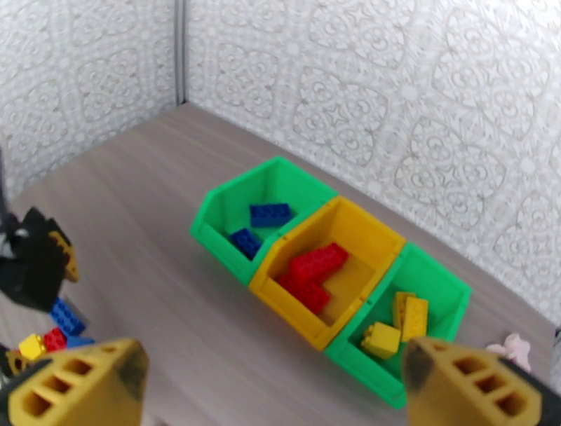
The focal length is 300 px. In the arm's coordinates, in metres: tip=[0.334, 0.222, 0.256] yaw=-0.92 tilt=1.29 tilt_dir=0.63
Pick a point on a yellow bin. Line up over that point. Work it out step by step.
Yellow bin: at (287, 301)
Where the gripper would land: (260, 422)
Error right in the picture ≈ 0.025 m
Error up in the picture ≈ 0.139 m
Picture right, in the arm's axes = (cos(yaw), sin(yaw)) = (cos(-0.92), sin(-0.92)) = (0.606, -0.796)
Picture up, in the arm's axes = (-sin(yaw), cos(yaw)) = (0.796, 0.606)
Move = error right · picture right + error up · picture up = 0.025 · (0.606, -0.796) + 0.139 · (0.796, 0.606) = (0.126, 0.064) m
Goal = tip + move = (0.334, 0.222) + (0.126, 0.064) = (0.460, 0.286) m
Distance to move = √(0.126² + 0.064²) = 0.141 m
Lined up before the move (within 0.02 m)? 0.141 ≥ 0.02, so no
